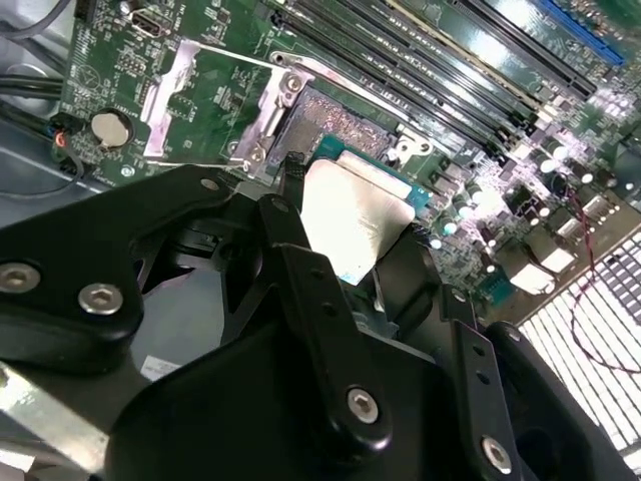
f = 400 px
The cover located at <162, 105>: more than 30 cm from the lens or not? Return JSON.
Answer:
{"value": false}
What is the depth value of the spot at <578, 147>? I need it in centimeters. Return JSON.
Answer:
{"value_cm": 22.6}
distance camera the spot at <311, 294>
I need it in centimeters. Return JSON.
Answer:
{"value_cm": 7.9}
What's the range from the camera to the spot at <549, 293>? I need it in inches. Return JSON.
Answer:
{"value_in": 9.8}
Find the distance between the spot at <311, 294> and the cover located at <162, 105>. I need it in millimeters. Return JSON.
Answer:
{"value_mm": 129}
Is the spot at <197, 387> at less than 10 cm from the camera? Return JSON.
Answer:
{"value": true}
